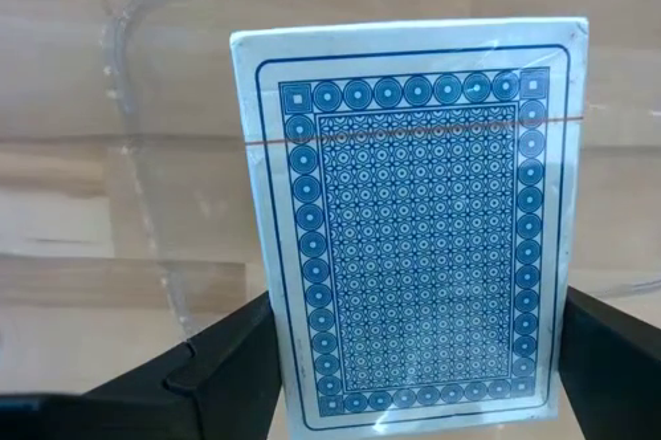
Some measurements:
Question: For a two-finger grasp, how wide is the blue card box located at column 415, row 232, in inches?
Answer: It's about 2.4 inches across.

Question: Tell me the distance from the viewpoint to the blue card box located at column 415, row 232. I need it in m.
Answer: That's 0.083 meters.

